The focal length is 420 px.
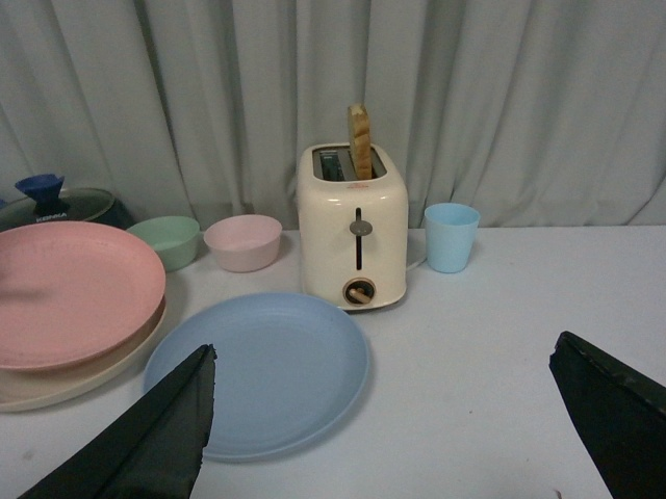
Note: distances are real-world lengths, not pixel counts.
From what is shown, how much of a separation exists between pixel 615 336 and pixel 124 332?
0.568 m

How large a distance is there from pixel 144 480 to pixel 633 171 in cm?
77.9

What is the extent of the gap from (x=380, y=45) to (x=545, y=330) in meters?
0.411

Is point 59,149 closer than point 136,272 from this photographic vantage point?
No

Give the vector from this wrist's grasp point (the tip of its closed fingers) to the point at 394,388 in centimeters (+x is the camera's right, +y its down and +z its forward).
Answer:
(5.5, 11.4, 32.1)

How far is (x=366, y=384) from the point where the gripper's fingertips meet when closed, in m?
0.345

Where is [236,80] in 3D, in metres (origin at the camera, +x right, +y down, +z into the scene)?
(-0.135, -0.244, 0.577)

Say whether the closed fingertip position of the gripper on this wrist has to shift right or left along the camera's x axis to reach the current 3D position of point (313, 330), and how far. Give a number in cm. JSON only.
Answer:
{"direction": "left", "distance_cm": 3.1}

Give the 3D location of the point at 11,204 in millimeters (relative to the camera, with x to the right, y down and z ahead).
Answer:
(-485, -76, 619)

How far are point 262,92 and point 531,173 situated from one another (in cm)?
43.0

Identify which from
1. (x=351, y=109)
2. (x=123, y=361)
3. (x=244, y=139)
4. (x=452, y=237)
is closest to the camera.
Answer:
(x=123, y=361)

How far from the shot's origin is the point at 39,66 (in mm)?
563

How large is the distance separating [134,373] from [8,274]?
22.0cm

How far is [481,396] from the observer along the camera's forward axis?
41.0cm

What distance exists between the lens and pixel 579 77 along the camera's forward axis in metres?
0.557

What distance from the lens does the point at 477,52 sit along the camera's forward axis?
53.3cm

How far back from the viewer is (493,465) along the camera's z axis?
1.144ft

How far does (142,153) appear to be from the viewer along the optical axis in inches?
25.00

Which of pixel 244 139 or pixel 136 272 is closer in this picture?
pixel 136 272

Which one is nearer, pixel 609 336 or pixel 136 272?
pixel 609 336

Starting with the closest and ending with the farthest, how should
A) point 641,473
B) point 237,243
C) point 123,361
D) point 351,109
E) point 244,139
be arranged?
point 641,473 → point 123,361 → point 351,109 → point 244,139 → point 237,243

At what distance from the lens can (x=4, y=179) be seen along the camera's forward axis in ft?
2.197

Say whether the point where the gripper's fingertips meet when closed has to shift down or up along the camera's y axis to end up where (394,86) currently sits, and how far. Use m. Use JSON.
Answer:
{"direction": "up", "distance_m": 0.250}

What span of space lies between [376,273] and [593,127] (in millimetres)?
407

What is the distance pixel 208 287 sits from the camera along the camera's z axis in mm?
589

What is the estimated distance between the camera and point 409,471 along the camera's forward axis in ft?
1.131

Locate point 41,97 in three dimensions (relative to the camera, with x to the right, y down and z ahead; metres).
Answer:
(-0.429, -0.231, 0.601)
